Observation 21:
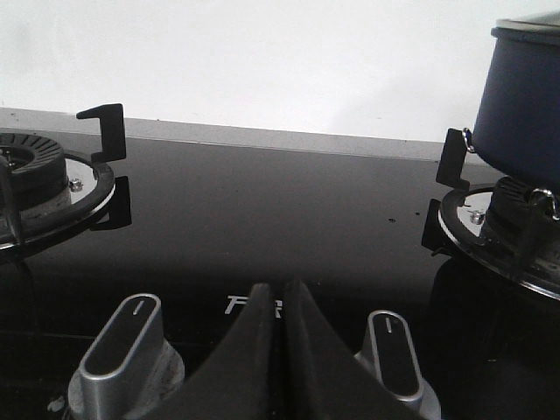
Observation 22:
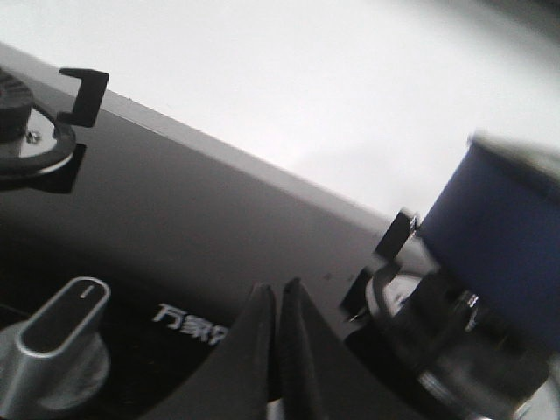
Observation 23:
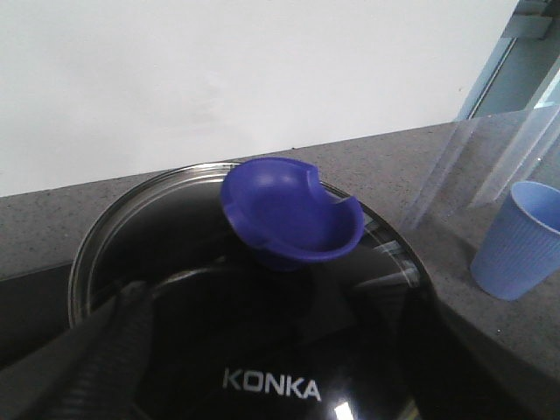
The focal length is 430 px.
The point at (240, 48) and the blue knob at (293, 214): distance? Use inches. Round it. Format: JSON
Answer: {"result_in": 11}
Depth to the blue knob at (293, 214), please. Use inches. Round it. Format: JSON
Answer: {"result_in": 7}
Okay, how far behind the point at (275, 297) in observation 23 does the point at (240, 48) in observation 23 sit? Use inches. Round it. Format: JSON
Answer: {"result_in": 10}
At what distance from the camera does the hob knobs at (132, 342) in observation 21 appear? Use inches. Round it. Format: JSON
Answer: {"result_in": 6}
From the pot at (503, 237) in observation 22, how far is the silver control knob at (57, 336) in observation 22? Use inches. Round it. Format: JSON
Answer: {"result_in": 10}
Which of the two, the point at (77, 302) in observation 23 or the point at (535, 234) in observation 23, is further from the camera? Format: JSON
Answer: {"result": "point at (535, 234) in observation 23"}
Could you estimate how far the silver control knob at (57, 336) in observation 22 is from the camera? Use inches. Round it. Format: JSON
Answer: {"result_in": 6}
